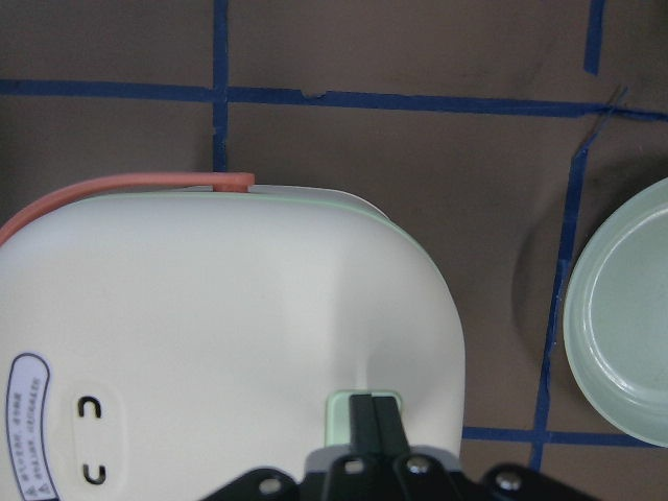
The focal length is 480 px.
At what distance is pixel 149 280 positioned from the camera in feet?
0.531

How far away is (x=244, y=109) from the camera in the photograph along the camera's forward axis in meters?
0.325

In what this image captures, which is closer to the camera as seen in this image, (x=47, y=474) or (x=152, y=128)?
(x=47, y=474)

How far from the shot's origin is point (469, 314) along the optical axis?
348 millimetres

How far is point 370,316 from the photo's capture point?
0.538 ft

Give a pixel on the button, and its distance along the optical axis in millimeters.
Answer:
(336, 412), 163 millimeters

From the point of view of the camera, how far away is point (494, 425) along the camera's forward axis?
0.364 metres

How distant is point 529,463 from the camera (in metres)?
0.369

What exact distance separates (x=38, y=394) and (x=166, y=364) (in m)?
0.046

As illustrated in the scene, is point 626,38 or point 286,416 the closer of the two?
point 286,416

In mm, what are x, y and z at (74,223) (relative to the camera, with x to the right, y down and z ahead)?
(-92, -8, 166)

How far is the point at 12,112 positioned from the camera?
32.8 centimetres

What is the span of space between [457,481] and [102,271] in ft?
0.415

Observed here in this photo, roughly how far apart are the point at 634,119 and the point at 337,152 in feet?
0.655

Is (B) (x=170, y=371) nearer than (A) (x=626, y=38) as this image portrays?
Yes

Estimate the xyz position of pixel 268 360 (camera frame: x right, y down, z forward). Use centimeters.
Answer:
(-2.4, 3.8, 16.3)

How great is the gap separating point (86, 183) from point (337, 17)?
7.81 inches

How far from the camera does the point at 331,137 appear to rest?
32.7cm
